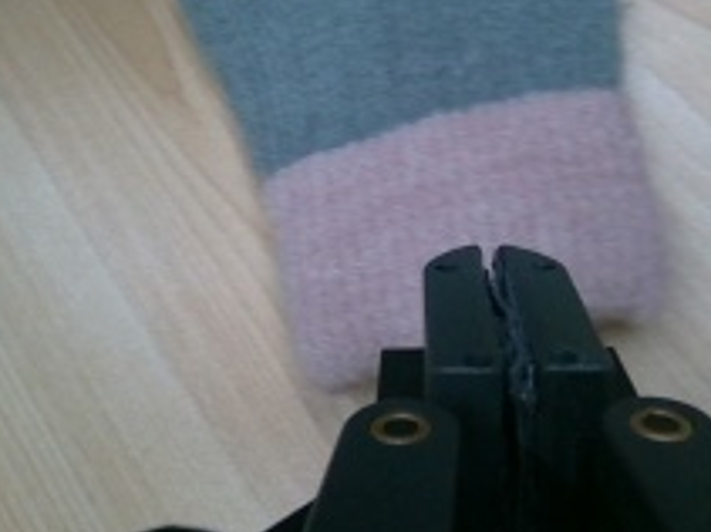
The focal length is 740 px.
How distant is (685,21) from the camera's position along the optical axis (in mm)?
166

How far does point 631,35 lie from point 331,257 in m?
0.089

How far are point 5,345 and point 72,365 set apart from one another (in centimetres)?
1.9

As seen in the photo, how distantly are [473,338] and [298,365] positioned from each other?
0.092m

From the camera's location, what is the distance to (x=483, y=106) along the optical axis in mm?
159

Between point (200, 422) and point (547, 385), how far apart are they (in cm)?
11.3

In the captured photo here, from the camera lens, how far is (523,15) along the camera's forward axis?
0.166 meters

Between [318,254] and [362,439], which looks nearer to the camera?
[362,439]

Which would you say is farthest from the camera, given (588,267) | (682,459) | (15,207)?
(15,207)

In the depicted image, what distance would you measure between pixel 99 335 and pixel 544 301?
0.127m

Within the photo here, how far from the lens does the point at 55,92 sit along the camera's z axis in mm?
201

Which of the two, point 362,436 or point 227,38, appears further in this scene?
point 227,38

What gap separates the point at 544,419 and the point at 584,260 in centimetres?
7.5

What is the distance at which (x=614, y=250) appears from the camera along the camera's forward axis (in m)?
0.141

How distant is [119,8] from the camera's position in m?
0.203

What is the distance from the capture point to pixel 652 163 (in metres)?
0.160

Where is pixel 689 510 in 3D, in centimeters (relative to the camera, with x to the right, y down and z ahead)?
(2.7, 2.0, 5.6)

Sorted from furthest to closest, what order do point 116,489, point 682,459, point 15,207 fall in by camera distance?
point 15,207, point 116,489, point 682,459

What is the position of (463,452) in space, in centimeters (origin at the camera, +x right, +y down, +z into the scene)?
(1.1, 1.9, 7.5)

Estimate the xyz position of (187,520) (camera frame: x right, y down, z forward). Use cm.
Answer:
(-3.6, 5.6, 16.5)

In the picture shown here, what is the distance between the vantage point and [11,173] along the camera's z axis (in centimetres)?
19.8

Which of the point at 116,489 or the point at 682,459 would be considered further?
the point at 116,489

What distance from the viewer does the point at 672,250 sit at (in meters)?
0.155
